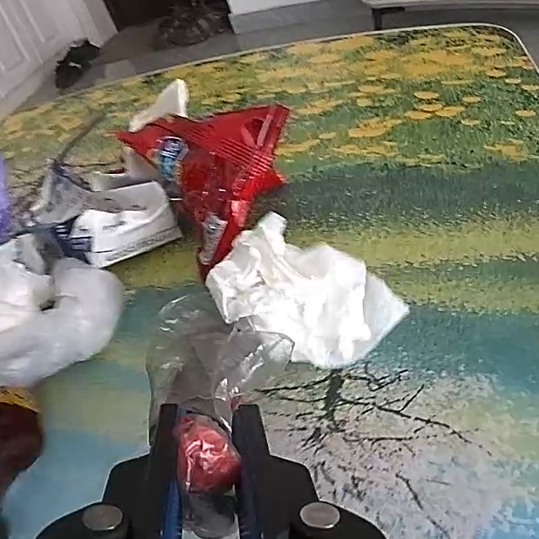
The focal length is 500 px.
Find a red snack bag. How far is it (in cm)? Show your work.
Location: (207, 459)
Edge pixels: (178, 455), (237, 452)
Span in the image = √((237 − 178)² + (455 − 452)²) = 59 px
Real span ≈ 1.2 cm
Distance = focal length × real span / span in the image = 500 × 1.2 / 59 = 10.2 cm
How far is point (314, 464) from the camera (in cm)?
16.1
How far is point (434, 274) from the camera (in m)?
0.20
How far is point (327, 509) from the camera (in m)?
0.08
